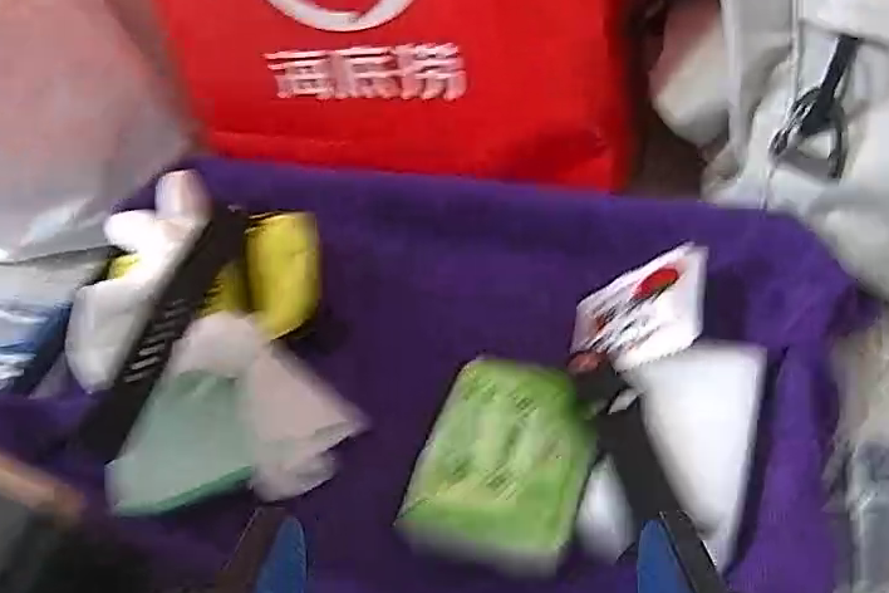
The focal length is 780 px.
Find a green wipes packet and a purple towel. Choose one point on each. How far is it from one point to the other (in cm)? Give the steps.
Green wipes packet: pixel (494, 493), depth: about 25.4 cm
Purple towel: pixel (438, 272), depth: about 36.4 cm
Gap across the image: about 8.4 cm
Depth gap = 36.4 - 25.4 = 11.0 cm
Straight-line distance = sqrt(gap across the image^2 + depth gap^2) = sqrt(8.4^2 + 11.0^2) = 13.8 cm
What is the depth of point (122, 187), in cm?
40.3
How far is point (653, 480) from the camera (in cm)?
24.5
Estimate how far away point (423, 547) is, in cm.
26.7
